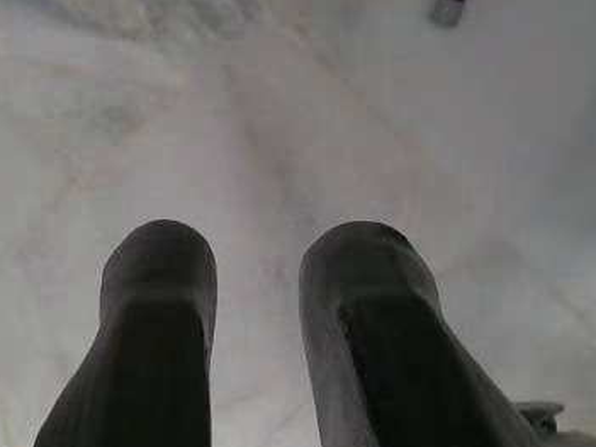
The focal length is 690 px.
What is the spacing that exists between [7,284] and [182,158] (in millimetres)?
197

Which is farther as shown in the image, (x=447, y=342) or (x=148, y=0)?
(x=148, y=0)

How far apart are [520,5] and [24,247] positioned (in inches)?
18.99

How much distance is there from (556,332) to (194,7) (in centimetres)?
41.7

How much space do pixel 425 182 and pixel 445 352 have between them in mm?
552

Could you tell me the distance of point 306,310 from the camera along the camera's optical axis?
90 millimetres

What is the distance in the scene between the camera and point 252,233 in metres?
0.608

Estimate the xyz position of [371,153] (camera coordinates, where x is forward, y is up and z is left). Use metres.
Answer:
(0.611, 0.060, -0.061)

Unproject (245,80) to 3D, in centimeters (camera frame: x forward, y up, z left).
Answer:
(61.0, 12.5, 4.7)

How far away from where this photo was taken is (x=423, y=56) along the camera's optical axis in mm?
615

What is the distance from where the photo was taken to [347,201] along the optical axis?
0.610 meters

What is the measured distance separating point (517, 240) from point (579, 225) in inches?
2.07

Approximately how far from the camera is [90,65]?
0.609 metres

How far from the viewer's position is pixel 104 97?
608mm

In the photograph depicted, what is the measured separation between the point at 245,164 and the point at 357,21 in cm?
15.7

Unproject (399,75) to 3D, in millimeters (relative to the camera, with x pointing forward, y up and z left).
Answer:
(614, 127, -85)

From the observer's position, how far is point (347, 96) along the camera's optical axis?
2.008 feet

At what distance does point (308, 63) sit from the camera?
2.008ft

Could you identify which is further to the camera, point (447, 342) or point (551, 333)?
point (551, 333)

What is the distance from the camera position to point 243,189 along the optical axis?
607 mm
